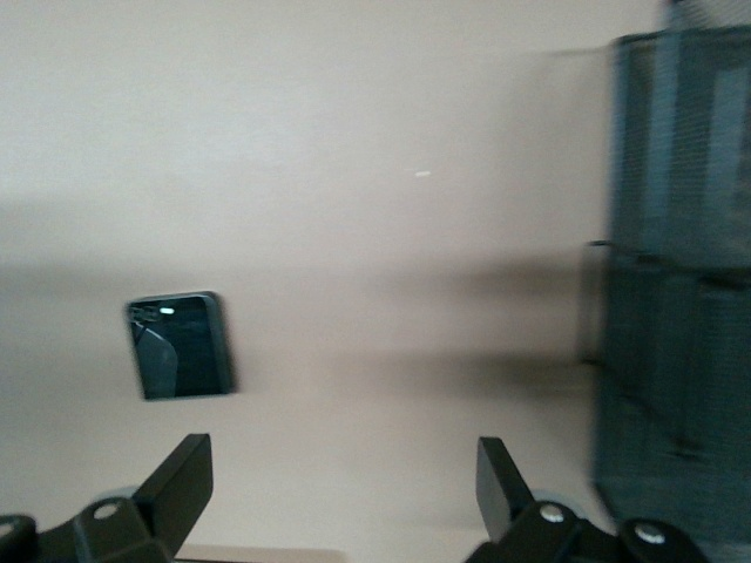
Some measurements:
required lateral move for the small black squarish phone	left
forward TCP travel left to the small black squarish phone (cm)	19.3
